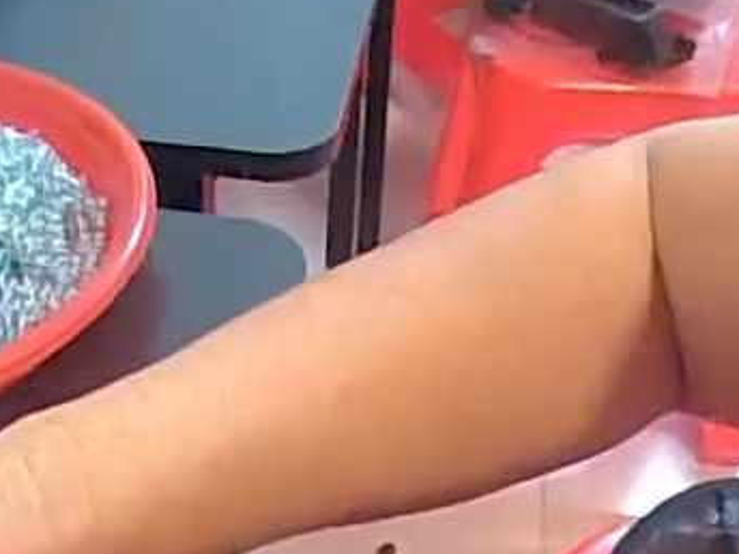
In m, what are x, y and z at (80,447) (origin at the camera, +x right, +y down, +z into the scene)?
(-0.071, 0.042, 0.298)

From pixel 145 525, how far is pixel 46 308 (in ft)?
0.495

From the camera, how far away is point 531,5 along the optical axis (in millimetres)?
1227

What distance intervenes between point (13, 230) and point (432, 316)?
0.600 ft

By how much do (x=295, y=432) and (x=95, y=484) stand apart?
0.052 m

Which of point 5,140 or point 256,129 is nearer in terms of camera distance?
point 5,140

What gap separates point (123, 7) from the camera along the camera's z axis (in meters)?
0.806

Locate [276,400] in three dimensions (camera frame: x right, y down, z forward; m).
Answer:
(-0.024, 0.032, 0.318)

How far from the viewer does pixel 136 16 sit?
2.687 ft

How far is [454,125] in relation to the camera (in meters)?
1.282

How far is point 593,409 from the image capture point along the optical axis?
354 millimetres

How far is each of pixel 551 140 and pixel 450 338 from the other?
99.8 cm

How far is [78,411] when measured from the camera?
309 millimetres

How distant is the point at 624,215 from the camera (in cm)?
36.2

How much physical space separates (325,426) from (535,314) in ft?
0.228

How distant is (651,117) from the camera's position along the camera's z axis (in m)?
1.294

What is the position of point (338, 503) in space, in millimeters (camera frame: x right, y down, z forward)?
(-9, 61, 330)

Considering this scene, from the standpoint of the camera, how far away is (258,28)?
2.850 ft
